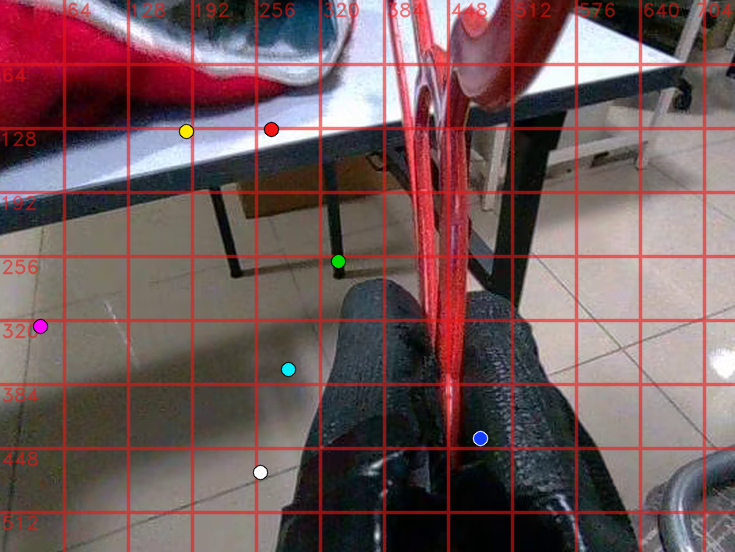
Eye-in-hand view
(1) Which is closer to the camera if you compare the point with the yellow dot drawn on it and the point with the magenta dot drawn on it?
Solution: It's the point with the yellow dot drawn on it.
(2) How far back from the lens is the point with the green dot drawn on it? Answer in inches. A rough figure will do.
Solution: It's about 45 inches away.
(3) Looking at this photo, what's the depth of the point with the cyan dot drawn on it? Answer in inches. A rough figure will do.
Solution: The depth is 39 inches.
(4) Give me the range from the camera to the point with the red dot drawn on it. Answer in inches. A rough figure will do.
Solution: 11 inches from the camera.
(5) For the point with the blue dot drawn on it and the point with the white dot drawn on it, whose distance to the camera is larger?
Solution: Probably the point with the white dot drawn on it.
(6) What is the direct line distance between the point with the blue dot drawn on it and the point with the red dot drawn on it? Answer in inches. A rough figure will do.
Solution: It's about 10 inches.
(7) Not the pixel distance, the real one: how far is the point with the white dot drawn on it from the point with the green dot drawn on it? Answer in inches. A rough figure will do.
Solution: Around 18 inches, point to point.
